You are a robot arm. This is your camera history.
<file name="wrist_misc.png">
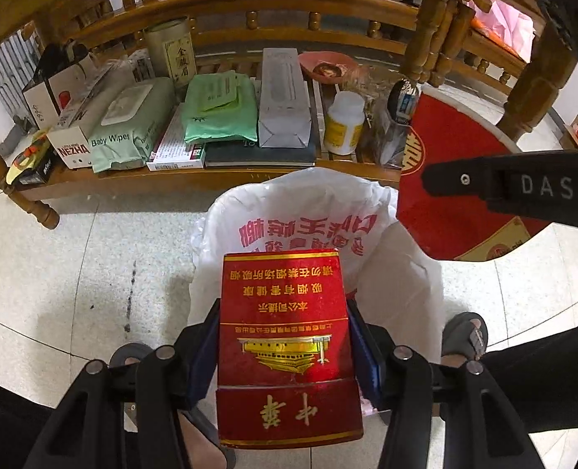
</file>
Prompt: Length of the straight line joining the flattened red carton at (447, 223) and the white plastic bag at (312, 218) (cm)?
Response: 19 cm

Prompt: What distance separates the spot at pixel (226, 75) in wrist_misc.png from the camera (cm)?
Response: 33 cm

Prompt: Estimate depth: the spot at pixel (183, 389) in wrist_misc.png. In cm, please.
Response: 6 cm

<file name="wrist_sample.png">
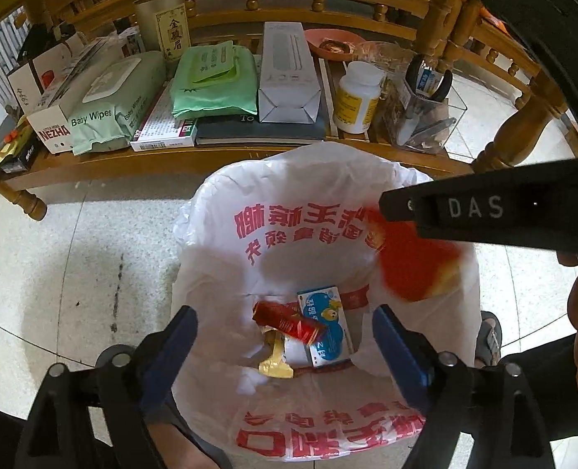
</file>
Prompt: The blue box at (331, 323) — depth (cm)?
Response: 33 cm

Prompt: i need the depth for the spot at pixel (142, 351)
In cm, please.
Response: 7 cm

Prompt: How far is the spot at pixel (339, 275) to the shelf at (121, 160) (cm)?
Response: 34 cm

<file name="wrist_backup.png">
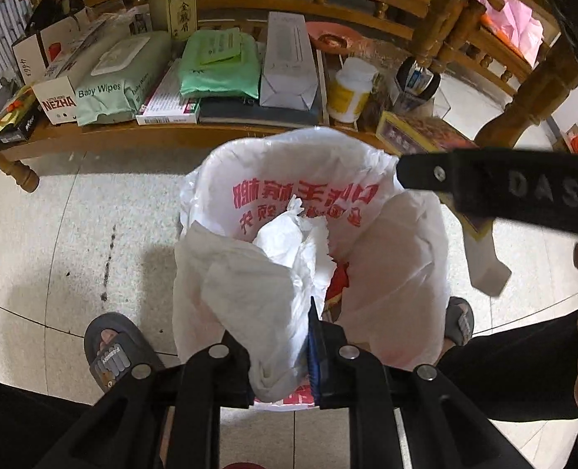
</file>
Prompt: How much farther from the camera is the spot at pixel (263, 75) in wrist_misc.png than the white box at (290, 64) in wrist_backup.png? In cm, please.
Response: 8 cm

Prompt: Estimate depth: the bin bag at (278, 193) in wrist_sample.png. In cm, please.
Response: 24 cm

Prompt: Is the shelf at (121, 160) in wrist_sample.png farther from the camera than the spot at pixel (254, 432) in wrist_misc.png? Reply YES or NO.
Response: YES

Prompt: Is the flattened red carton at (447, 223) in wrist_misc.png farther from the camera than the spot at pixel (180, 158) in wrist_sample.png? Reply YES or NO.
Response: NO

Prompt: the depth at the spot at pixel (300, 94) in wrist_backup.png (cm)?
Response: 27 cm

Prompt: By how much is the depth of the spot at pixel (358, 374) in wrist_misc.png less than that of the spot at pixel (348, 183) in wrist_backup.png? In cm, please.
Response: 19 cm

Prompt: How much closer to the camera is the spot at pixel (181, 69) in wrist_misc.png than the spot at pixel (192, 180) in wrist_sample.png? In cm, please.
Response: 12 cm

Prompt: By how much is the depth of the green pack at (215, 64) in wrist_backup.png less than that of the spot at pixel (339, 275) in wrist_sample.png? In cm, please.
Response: 9 cm

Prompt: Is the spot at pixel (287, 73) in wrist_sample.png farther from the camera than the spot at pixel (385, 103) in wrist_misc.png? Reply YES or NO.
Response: NO

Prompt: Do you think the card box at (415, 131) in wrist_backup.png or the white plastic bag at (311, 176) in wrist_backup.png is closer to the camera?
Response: The card box

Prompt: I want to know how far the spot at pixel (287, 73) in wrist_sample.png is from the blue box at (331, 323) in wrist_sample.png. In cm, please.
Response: 32 cm

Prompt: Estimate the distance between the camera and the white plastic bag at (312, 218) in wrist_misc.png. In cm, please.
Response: 30 cm

